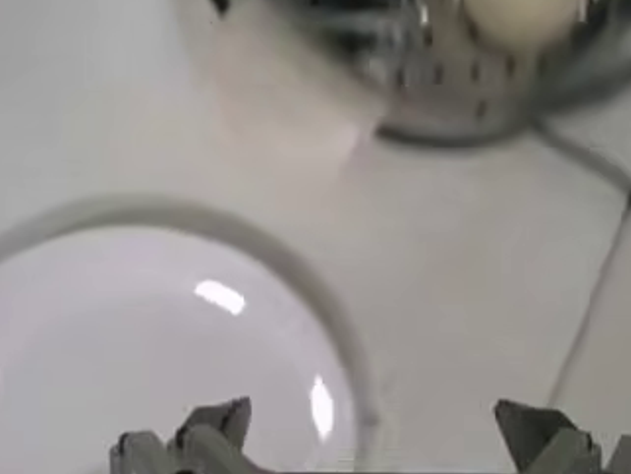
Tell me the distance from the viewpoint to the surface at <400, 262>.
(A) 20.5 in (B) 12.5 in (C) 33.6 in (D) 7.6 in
A
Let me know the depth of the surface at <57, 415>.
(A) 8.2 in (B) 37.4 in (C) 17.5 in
C
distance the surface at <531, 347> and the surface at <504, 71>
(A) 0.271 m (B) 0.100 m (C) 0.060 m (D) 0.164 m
A
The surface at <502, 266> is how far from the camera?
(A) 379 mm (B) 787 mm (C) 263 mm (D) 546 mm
D
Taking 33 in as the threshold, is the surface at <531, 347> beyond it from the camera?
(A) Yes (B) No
B
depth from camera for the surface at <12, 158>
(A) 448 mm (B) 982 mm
A
